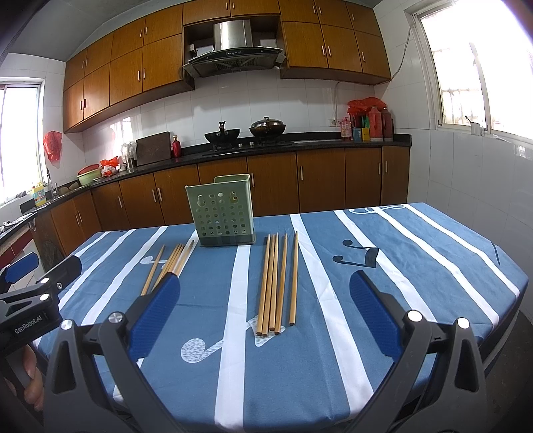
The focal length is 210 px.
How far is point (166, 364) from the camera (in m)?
0.176
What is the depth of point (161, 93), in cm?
152.8
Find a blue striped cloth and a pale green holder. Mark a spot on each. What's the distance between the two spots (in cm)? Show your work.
Blue striped cloth: at (217, 376), depth ≈ 16.8 cm
Pale green holder: at (221, 205), depth ≈ 41.1 cm
Gap in the image plane ≈ 20.1 cm
Depth gap = 41.1 - 16.8 = 24.3 cm
Distance = sqrt(gap in the image plane^2 + depth gap^2) = sqrt(20.1^2 + 24.3^2) = 31.5 cm
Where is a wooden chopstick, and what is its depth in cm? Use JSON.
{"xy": [265, 265], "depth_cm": 35.7}
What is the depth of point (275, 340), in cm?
21.4
